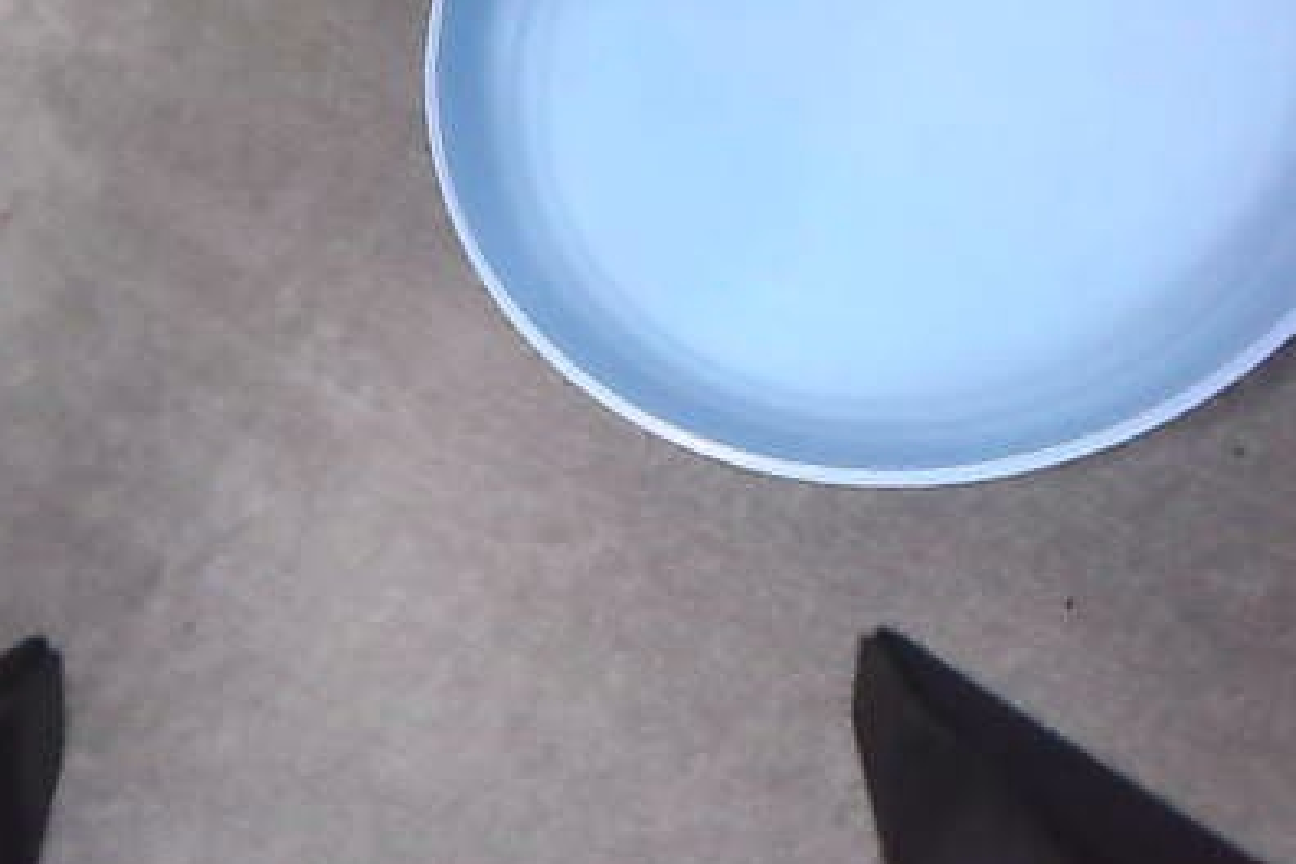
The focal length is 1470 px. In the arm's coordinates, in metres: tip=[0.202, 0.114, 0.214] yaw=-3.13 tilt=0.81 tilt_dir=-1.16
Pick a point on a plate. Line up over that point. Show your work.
Plate: pixel (940, 24)
Going straight down, the gripper lands at: (828, 801)
Gap right in the image ≈ 0.039 m
Gap up in the image ≈ 0.162 m
Image right, in the arm's axes = (cos(yaw), sin(yaw)) = (cos(-3.13), sin(-3.13)) = (-1.000, -0.012)
Image up, in the arm's axes = (-sin(yaw), cos(yaw)) = (0.012, -1.000)
Move = gap right * image right + gap up * image up = 0.039 * (-1.000, -0.012) + 0.162 * (0.012, -1.000) = (-0.037, -0.162) m
Target = tip + move = (0.202, 0.114) + (-0.037, -0.162) = (0.165, -0.048) m
Length of the move = sqrt((-0.037)^2 + (-0.162)^2) = 0.166 m
Lined up before the move (within 0.02 m)? 0.166 >= 0.02, so no
